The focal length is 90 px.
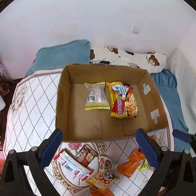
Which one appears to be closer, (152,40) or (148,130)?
(148,130)

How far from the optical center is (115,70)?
1.114ft

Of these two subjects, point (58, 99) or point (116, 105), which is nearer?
point (58, 99)

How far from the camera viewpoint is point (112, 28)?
81.8 centimetres

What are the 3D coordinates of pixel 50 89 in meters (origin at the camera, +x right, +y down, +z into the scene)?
(-0.199, -0.038, 0.353)

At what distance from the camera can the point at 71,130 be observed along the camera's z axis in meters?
0.284

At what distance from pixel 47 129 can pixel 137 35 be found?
1.228 m

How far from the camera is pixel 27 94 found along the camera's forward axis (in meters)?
0.335

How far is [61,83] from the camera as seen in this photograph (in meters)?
0.261

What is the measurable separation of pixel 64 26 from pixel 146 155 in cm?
116.5

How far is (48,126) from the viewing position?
0.287 metres

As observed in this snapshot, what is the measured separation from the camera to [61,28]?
0.758 meters

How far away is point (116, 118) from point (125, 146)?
0.366 feet

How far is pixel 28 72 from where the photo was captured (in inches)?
33.11

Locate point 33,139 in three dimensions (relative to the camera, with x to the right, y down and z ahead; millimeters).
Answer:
(-238, 151, 256)

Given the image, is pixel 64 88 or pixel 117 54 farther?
pixel 117 54

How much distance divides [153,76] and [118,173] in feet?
3.646
